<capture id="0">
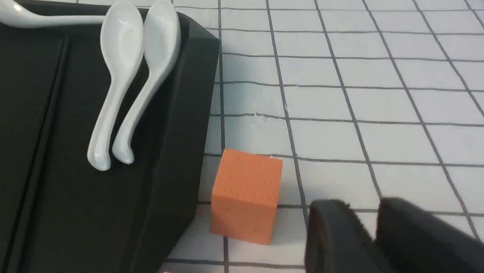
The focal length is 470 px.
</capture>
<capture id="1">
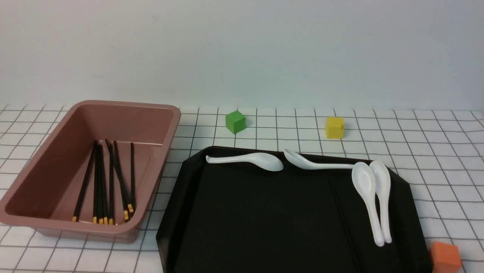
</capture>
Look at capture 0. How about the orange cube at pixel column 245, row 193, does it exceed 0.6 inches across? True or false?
True.

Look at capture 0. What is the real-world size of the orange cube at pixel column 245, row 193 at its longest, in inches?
1.9 inches.

